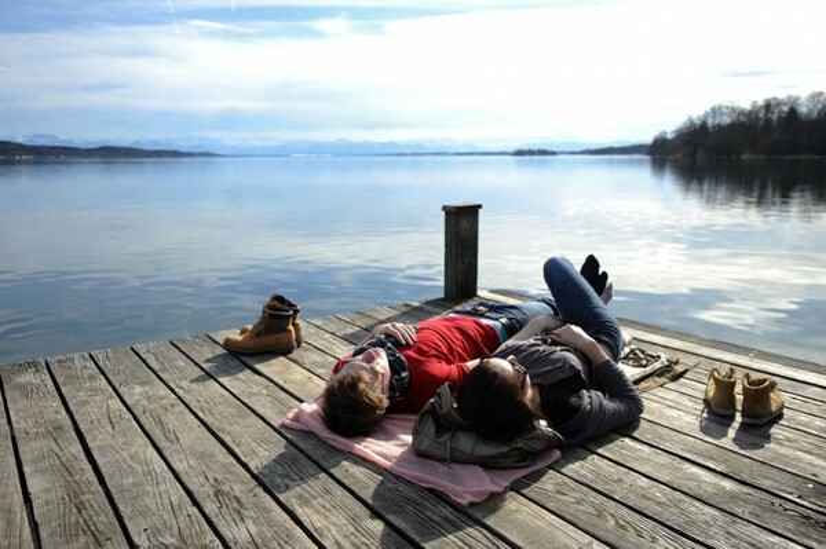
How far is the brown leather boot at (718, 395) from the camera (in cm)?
397.9
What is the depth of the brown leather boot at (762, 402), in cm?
385.0
